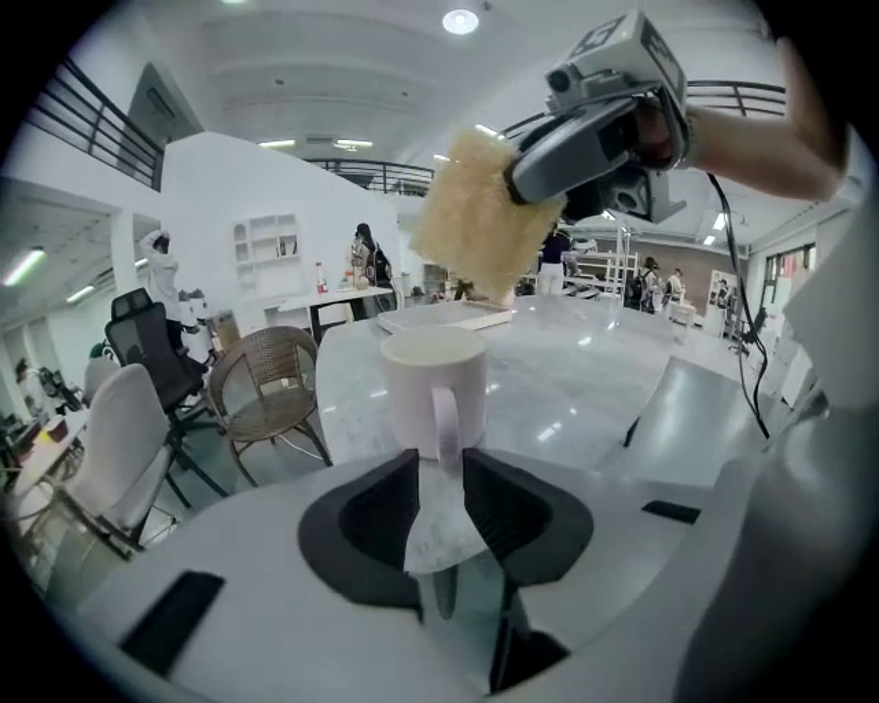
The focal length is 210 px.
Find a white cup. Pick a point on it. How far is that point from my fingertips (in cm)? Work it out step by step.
Where the fingertips would meet: pixel (456, 443), depth: about 11.0 cm
White cup: pixel (431, 385), depth: about 13.3 cm
Forward = object depth - fingertip depth = 13.3 - 11.0 = 2.3 cm
Right of the fingertips: about -1.4 cm
Down from the fingertips: about -2.9 cm
Straight-line distance = sqrt(forward^2 + right^2 + down^2) = sqrt(2.3^2 + (-1.4)^2 + (-2.9)^2) = 4.0 cm
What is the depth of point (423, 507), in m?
0.12
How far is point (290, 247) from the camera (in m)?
2.35
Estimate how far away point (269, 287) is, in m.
2.32
